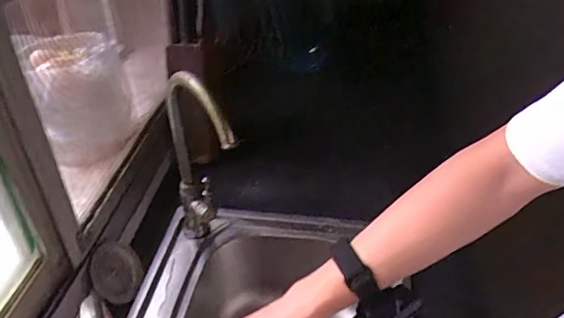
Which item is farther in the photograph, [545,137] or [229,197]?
[229,197]

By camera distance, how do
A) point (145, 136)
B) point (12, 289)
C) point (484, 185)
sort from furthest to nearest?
point (145, 136) > point (12, 289) > point (484, 185)

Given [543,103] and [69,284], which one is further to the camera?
[69,284]

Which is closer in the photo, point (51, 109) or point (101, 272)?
point (101, 272)

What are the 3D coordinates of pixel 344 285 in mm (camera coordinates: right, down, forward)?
(58, 118, 463)

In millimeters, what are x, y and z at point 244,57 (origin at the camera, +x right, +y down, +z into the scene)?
(-74, -202, 981)

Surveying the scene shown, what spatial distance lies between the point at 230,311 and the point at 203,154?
0.28 meters

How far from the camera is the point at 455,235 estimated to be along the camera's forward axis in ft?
1.49

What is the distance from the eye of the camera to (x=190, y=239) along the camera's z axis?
30.78 inches

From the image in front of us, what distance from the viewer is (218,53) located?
906mm

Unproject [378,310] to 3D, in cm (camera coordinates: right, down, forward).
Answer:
(9.3, 14.5, 47.3)

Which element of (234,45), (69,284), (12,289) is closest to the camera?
(12,289)

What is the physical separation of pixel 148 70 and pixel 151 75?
0.01m

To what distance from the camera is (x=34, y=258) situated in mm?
595

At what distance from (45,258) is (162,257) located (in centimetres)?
18.4

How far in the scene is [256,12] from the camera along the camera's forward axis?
39.27 inches

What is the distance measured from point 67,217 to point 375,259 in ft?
1.32

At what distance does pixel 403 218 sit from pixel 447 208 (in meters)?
0.04

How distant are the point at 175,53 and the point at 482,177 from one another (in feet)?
1.91

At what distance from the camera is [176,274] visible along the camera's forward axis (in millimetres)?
736

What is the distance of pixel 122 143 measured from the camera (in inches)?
34.10

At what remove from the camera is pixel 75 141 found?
0.81 meters

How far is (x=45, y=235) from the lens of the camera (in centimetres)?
60.4
